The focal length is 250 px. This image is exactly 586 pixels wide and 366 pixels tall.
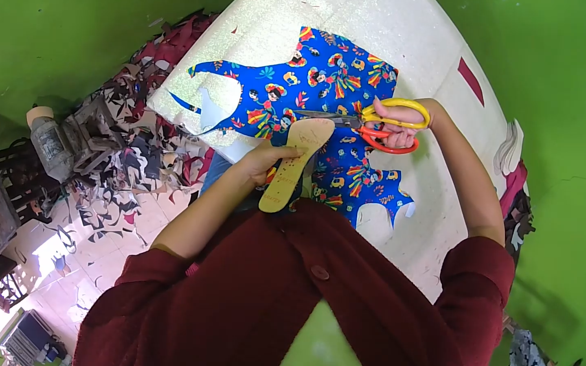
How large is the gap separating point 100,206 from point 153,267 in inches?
45.53

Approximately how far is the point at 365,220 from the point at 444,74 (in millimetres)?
386

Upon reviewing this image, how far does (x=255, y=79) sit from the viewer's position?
1.296 feet

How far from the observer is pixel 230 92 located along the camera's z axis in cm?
39.1

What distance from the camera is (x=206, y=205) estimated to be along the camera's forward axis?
1.129ft

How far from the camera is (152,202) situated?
1103 mm

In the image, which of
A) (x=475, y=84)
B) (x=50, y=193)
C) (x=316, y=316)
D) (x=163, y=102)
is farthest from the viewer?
(x=50, y=193)

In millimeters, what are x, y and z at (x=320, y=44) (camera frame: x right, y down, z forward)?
(54, -243, 394)

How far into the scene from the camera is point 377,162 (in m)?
0.489

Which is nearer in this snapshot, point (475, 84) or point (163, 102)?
point (163, 102)

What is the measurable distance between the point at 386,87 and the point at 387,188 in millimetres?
205

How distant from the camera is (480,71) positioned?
0.477m

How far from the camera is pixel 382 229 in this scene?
0.530 metres

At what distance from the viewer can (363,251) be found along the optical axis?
29.4 cm

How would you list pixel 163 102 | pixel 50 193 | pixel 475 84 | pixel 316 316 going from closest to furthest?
pixel 316 316 → pixel 163 102 → pixel 475 84 → pixel 50 193

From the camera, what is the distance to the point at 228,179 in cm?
36.6

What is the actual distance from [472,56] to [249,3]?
21.90 inches

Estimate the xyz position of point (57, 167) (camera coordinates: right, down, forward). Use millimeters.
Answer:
(-739, -42, 529)

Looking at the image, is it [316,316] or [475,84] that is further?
[475,84]

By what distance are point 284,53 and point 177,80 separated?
18.8 cm

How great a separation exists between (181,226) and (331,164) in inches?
10.54

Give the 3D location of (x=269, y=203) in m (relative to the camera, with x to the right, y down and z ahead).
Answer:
(-0.031, 0.028, 0.342)
